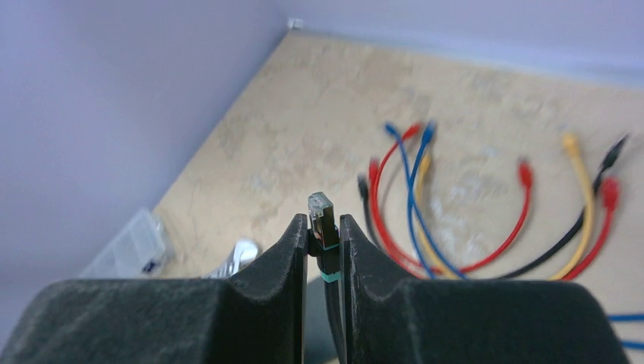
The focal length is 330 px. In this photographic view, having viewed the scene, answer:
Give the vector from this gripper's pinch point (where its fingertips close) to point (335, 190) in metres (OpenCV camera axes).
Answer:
(0.013, -0.019, 0.379)

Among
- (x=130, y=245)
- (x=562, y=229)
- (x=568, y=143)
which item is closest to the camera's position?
(x=562, y=229)

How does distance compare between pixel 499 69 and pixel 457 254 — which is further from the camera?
pixel 499 69

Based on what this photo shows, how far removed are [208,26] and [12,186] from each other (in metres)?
0.47

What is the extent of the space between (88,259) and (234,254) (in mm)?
407

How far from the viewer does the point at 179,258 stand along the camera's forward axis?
2.039 feet

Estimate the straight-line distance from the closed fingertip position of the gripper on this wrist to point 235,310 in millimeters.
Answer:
113

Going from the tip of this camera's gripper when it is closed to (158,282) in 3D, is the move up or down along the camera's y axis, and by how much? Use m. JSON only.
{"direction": "up", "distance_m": 0.016}

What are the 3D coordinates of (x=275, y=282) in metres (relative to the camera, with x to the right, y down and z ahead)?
(-0.012, 0.022, 0.075)

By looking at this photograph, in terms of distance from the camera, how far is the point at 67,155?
60.8 cm

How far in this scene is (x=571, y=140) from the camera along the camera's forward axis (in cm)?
40.0

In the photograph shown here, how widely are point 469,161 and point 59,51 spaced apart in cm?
67.9

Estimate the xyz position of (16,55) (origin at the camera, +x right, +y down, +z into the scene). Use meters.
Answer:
(-0.490, -0.206, 0.513)

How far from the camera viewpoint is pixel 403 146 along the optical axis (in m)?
0.51

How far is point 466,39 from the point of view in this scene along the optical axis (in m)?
0.53

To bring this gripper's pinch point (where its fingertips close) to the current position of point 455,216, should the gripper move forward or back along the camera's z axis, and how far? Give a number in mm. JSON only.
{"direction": "forward", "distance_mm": 277}

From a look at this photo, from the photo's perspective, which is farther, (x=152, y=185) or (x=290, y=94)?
(x=152, y=185)

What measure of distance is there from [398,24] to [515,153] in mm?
327

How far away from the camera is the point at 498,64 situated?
0.49m

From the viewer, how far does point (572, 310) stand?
0.03 m

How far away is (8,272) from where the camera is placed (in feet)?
2.02

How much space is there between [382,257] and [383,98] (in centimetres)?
50.9

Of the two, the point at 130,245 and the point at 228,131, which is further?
the point at 228,131

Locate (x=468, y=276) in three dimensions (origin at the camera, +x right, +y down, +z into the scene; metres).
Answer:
(0.166, 0.107, 0.389)

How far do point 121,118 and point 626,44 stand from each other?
2.668 ft

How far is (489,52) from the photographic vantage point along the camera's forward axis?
512mm

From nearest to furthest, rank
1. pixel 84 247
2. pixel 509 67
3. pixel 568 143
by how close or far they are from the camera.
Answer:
pixel 568 143
pixel 509 67
pixel 84 247
